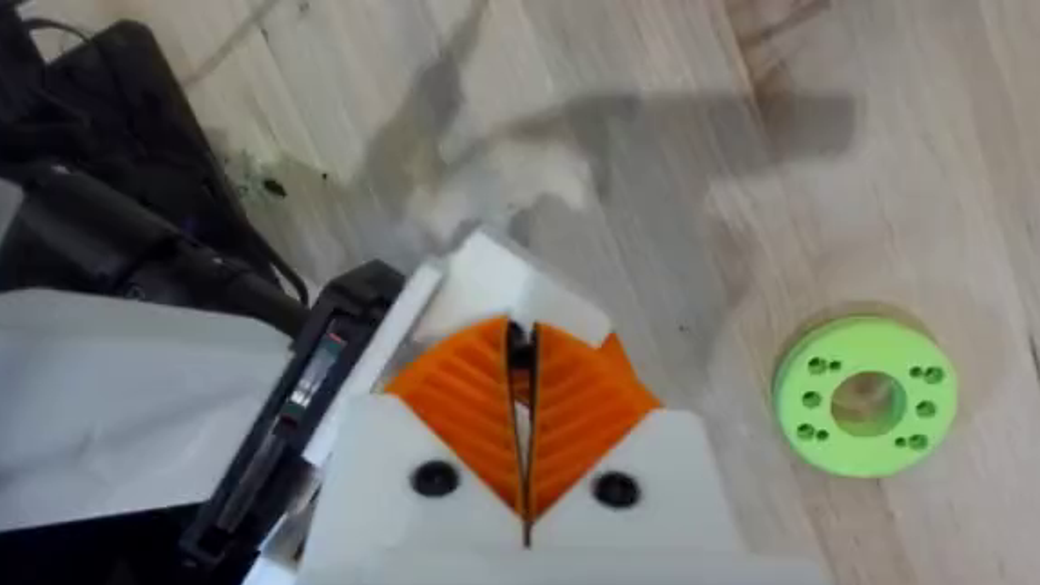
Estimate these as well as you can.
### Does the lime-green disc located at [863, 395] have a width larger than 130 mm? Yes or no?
no

